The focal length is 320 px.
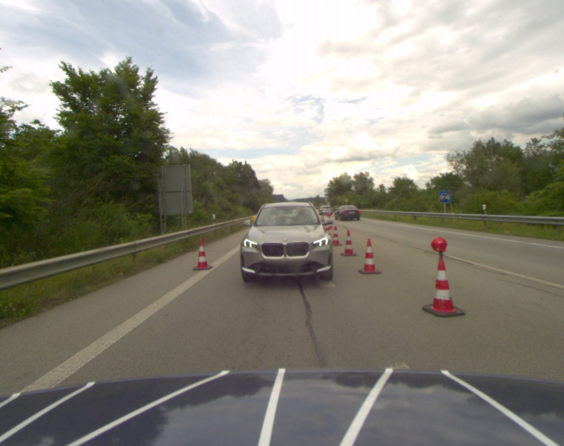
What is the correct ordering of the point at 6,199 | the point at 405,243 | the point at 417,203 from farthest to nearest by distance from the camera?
the point at 417,203, the point at 405,243, the point at 6,199

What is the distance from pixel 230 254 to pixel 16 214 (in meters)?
6.06

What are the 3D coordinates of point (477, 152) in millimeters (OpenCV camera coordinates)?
(27971, -10047, 45033)

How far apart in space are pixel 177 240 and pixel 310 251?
6.94 metres

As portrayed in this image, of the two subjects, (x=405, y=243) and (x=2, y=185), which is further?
(x=405, y=243)

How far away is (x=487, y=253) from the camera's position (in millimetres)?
9876

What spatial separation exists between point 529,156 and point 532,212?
54.7 m

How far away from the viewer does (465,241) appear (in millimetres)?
12782

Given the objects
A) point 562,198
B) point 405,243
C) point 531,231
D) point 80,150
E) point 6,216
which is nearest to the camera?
point 6,216

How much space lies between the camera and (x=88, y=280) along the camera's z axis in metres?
6.96

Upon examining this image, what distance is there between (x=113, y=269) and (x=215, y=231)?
8.07 m

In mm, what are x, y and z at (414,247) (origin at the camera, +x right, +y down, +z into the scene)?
(4790, 882, 11525)

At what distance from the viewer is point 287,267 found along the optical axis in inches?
226

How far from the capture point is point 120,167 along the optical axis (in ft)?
45.0

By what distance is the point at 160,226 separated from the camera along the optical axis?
1714 cm

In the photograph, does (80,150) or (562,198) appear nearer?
(80,150)

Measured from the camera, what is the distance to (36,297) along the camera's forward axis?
18.7 ft

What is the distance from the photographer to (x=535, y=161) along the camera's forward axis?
55.9m

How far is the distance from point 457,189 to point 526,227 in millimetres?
35036

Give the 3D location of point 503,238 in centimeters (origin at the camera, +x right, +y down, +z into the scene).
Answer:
(906, 62, 1306)

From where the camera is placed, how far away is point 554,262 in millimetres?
8281

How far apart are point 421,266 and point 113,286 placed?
741 cm
